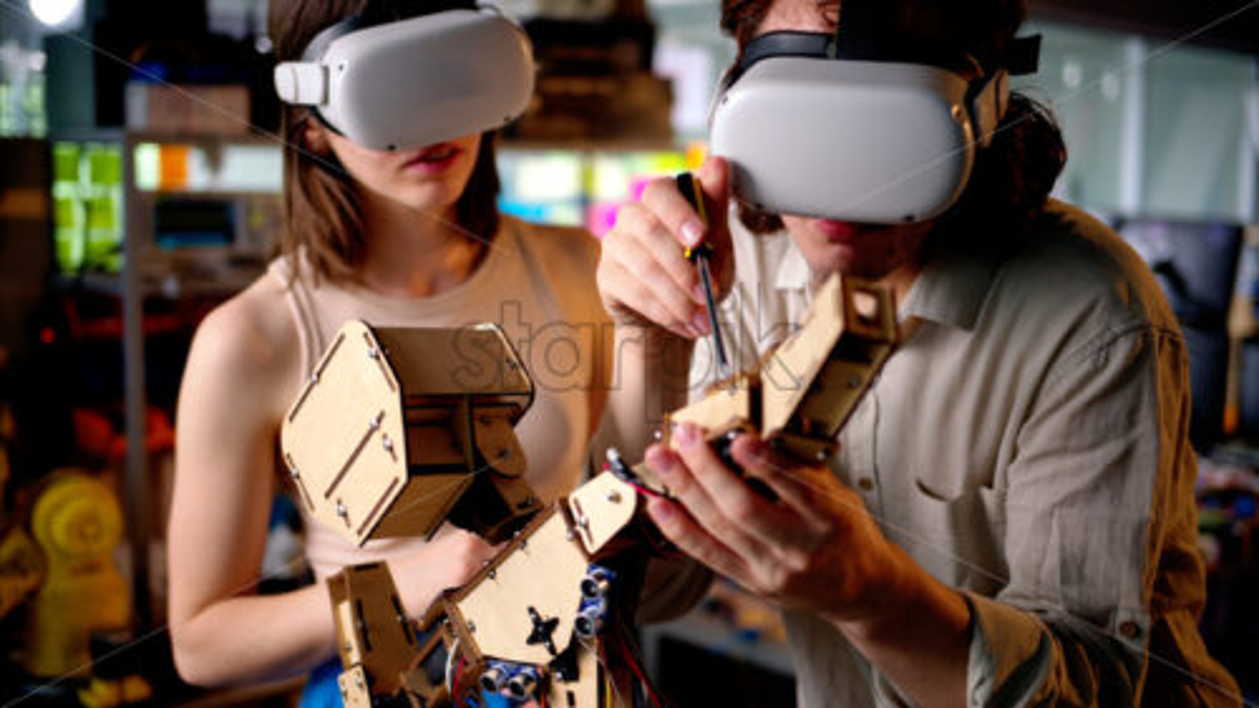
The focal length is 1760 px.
- How much greater is the camera distance to the point at (950, 542) than to the man's vr headset @ (857, 124)?
1. 0.26 m 2. 0.15 m
- 1. 0.26 m
- How much greater is the camera distance to the point at (953, 250) than to the point at (789, 429)?
1. 0.33 m 2. 0.04 m 3. 0.17 m 4. 0.09 m
- 1. 0.33 m
- How much greater is the camera distance to the point at (358, 3) than to the screwdriver @ (703, 268)?
1. 0.35 m 2. 0.18 m
- 2. 0.18 m
